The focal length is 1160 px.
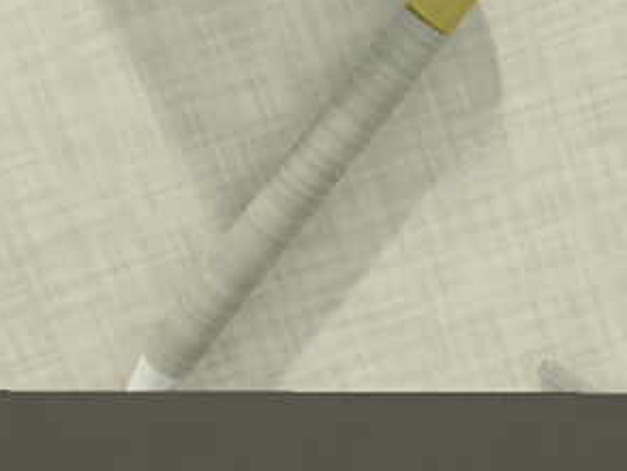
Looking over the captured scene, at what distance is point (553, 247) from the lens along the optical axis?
228 millimetres

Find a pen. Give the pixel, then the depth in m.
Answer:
(309,172), 0.214 m

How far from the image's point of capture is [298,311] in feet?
0.772

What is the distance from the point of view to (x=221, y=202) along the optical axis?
9.00 inches

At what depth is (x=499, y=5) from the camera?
213mm

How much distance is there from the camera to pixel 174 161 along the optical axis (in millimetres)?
226

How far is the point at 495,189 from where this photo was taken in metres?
0.225
